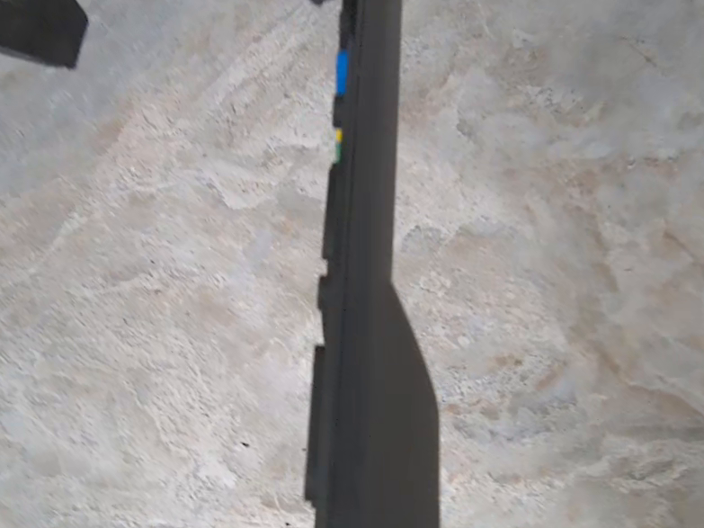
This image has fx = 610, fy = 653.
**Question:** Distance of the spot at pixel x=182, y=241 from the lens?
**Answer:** 32.4 cm.

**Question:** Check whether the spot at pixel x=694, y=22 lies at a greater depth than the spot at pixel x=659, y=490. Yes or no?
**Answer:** Yes.

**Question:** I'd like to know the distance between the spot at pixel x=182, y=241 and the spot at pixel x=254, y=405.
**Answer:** 9.4 cm.

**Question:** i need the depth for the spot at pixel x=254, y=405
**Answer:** 28.1 cm.

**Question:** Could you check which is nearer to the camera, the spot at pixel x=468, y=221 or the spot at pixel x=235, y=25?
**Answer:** The spot at pixel x=468, y=221.

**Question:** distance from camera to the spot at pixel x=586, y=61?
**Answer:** 35.3 cm.

